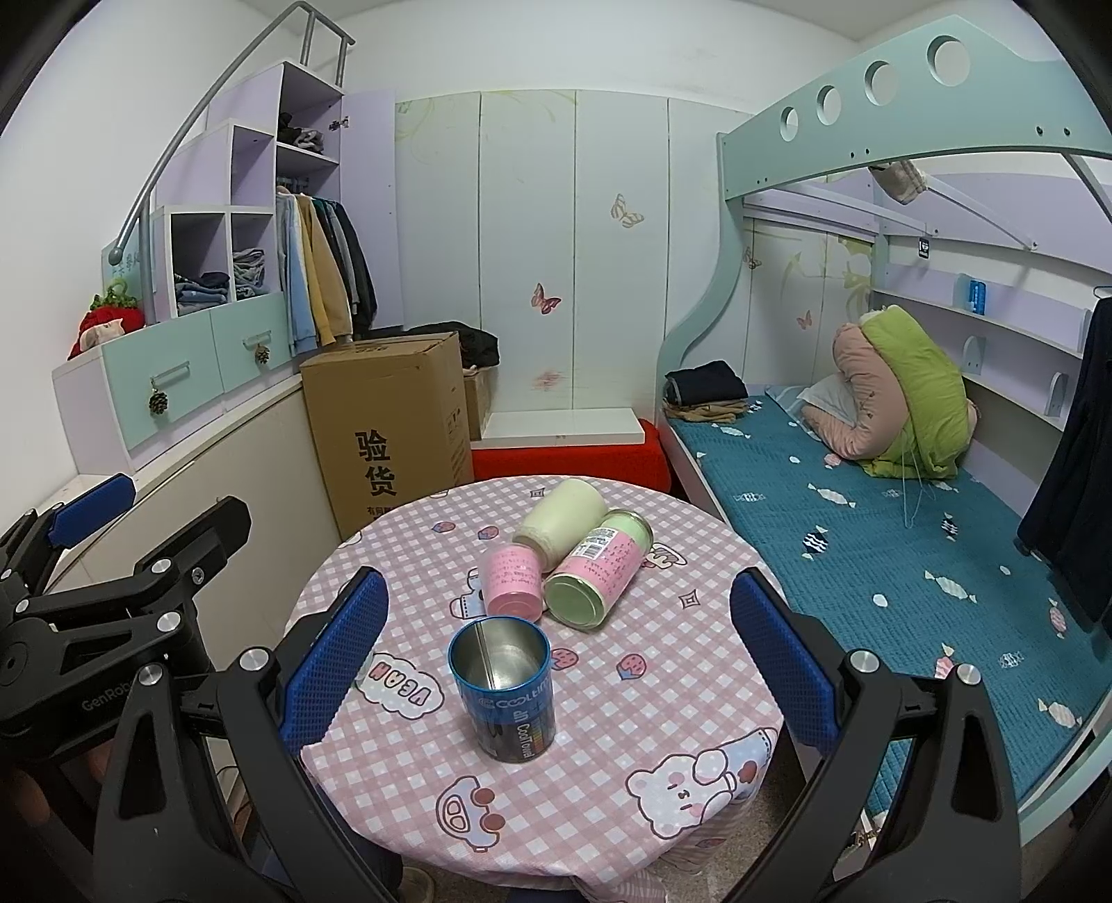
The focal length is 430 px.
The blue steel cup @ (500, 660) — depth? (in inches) about 10.1 in
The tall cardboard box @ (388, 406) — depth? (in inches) about 44.8 in
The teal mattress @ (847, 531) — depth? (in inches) about 36.4 in
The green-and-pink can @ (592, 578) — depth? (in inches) about 15.0 in
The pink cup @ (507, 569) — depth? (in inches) about 16.0 in
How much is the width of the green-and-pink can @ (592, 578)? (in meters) about 0.065 m
